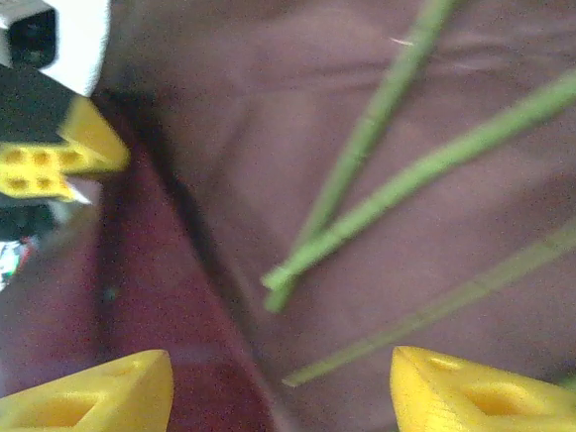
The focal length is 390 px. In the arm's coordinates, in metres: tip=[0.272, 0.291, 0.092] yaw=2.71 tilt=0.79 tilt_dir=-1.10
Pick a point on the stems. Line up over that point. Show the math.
Stems: pixel (432, 176)
Going straight down, the gripper lands at: (401, 308)
Offset right in the picture ≈ 0.014 m
Offset up in the picture ≈ 0.051 m
Picture right, in the arm's axes = (cos(yaw), sin(yaw)) = (cos(2.71), sin(2.71)) = (-0.908, 0.418)
Picture up, in the arm's axes = (-sin(yaw), cos(yaw)) = (-0.418, -0.908)
Move = offset right × picture right + offset up × picture up = 0.014 × (-0.908, 0.418) + 0.051 × (-0.418, -0.908) = (-0.034, -0.040) m
Goal = tip + move = (0.272, 0.291) + (-0.034, -0.040) = (0.238, 0.251) m
Length of the move = √((-0.034)² + (-0.040)²) = 0.052 m
Lined up before moving (within 0.02 m)? 0.052 ≥ 0.02, so no
